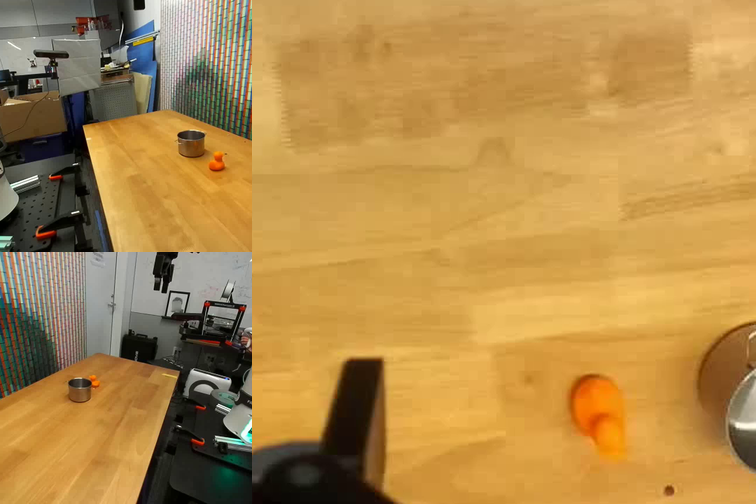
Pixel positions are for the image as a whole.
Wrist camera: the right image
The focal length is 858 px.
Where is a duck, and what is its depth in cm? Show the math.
Pixel: (600, 412)
Endpoints: (594, 374), (601, 456)
Size in the image = sqrt((601 - 594)**2 + (456 - 374)**2) = 82 px
True size ~ 5.8 cm
Depth = focal length * true size / size in the image = 858 * 5.8 / 82 = 60.7 cm
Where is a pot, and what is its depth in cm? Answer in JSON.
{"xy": [720, 379], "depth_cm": 61.7}
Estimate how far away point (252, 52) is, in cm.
54.3
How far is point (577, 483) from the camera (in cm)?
65.5
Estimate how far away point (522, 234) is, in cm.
59.0
